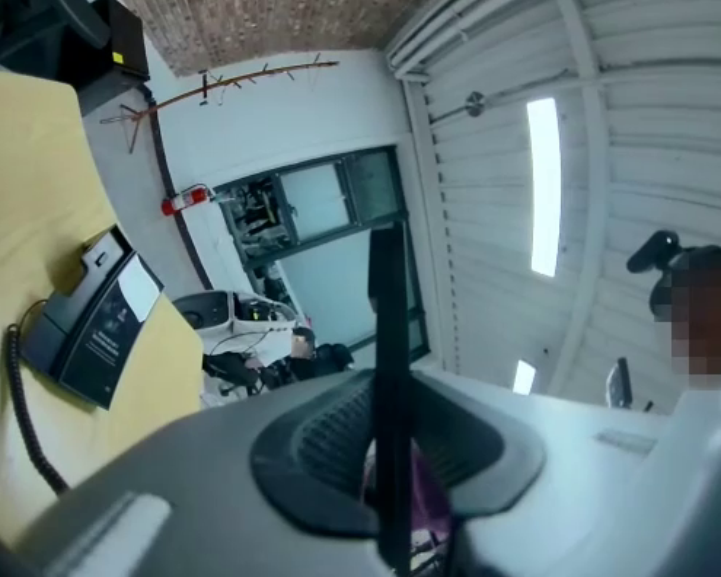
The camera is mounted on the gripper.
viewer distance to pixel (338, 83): 163.5 cm
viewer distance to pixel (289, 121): 166.3 cm
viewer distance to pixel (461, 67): 128.3 cm
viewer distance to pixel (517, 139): 121.9 cm
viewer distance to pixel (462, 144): 174.9 cm
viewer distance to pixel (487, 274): 218.2 cm
